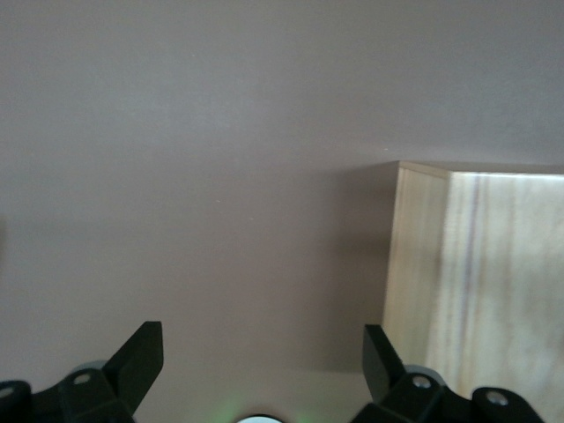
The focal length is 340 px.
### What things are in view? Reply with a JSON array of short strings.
["pale wooden block or box", "two black gripper fingers", "plain grey surface", "round white object at the bottom edge"]

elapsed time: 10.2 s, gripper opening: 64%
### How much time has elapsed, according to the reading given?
The elapsed time is 10.2 s.

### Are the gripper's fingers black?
Yes, they are black.

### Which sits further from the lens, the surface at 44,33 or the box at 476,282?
Ranking the box at 476,282 and the surface at 44,33 by depth, the farther comes out as the surface at 44,33.

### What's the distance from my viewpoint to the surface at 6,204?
The camera sees the surface at 6,204 at a depth of 0.629 m.

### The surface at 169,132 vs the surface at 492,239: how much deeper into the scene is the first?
With the surface at 492,239 set to zero depth, the surface at 169,132 sits at 0.206 m.

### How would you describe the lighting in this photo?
The lighting is dim and uneven, with a soft shadow on the grey surface.

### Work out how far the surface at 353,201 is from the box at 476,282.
Taking depth into account, the surface at 353,201 and the box at 476,282 are 0.247 m apart.

